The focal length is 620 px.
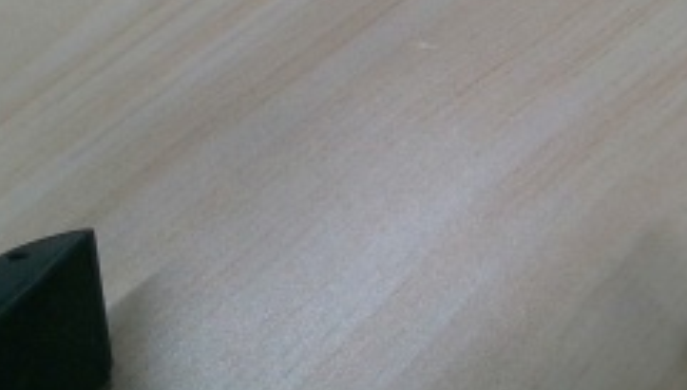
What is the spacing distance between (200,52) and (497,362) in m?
0.12

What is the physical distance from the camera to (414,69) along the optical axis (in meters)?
0.18

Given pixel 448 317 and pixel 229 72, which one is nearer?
pixel 448 317

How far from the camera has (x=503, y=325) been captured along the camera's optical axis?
14.4 centimetres

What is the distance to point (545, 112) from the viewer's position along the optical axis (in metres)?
0.17

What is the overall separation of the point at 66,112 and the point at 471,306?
0.409 ft

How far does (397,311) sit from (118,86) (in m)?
0.10

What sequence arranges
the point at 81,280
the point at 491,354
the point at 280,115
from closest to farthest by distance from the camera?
the point at 81,280 → the point at 491,354 → the point at 280,115

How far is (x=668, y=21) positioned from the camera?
193 mm

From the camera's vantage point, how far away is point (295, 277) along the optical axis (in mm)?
151

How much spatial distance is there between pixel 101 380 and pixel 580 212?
0.12 metres

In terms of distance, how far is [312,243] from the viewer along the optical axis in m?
0.16

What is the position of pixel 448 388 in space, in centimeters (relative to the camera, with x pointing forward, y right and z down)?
(13.7, 2.4, 4.3)

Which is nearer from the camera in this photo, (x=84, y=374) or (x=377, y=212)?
(x=84, y=374)

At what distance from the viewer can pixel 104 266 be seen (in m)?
0.15

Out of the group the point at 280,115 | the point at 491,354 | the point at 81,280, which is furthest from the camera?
the point at 280,115

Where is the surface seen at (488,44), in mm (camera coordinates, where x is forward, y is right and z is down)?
(189, 44, -46)

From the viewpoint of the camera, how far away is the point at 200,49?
189 millimetres

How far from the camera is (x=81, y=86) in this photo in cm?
18.2

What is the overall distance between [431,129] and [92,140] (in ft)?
0.31

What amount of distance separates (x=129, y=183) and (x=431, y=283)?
84 millimetres

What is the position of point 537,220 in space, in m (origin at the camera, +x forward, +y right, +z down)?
(0.158, 0.050, 0.007)

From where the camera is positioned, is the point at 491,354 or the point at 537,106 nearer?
the point at 491,354
